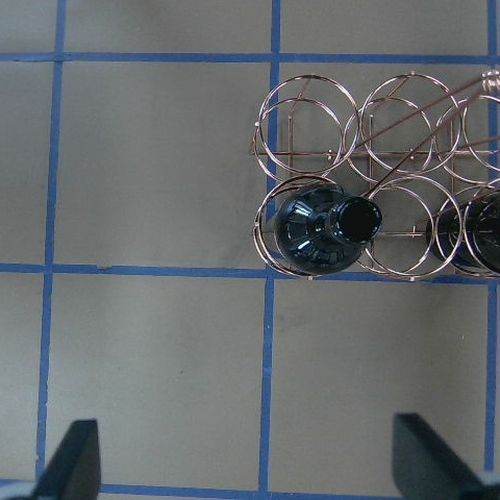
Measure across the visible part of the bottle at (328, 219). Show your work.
True size ~ 6.8 cm
Edge pixels: (302, 271), (343, 190)
Apparent size = sqrt((343 - 302)**2 + (271 - 190)**2) = 91 px
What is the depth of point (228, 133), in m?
0.532
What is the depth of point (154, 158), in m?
0.534
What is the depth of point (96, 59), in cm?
54.0
